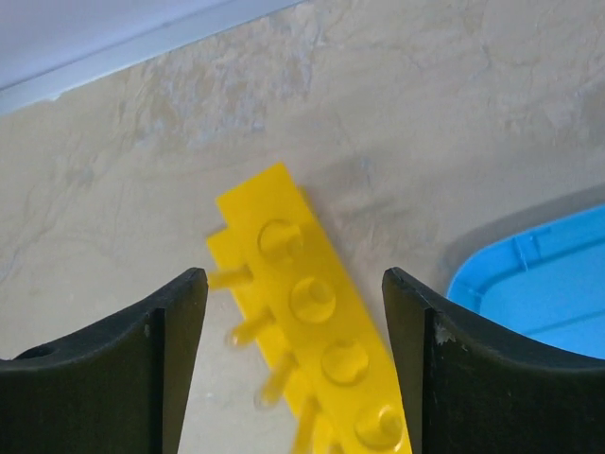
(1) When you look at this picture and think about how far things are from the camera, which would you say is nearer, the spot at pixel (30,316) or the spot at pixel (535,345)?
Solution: the spot at pixel (535,345)
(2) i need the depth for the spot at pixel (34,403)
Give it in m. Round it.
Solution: 0.05 metres
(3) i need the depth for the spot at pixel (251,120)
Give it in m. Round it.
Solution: 0.30 metres
